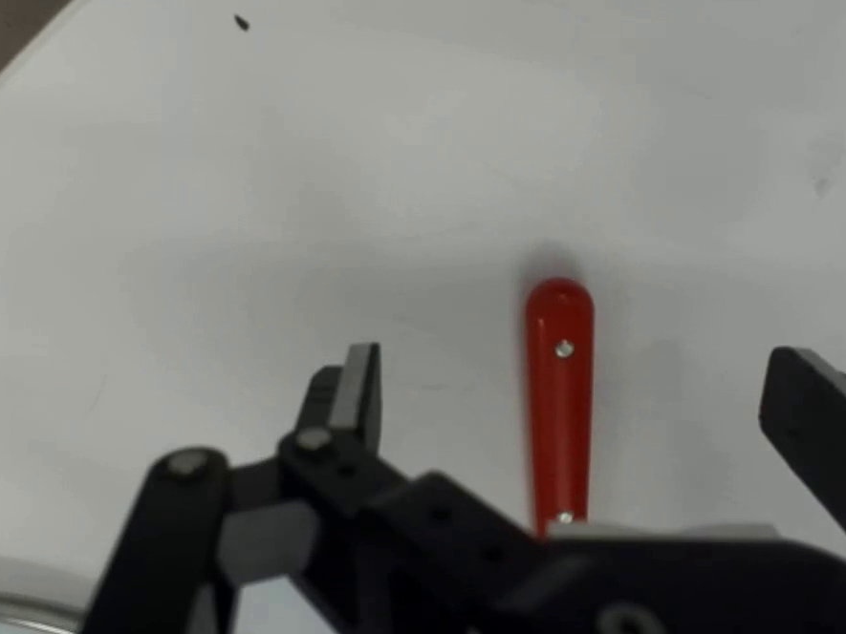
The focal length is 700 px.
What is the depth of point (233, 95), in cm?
16.3
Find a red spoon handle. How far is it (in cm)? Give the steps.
Pixel: (559, 314)
Opposite edges: (525, 407), (592, 404)
Span in the image = sqrt((592 - 525)^2 + (407 - 404)^2) = 67 px
Physical span: about 1.8 cm
Distance from the camera = focal length * physical span / span in the image = 700 * 1.8 / 67 = 18.8 cm
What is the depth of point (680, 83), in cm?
17.0
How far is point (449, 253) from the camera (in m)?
0.178
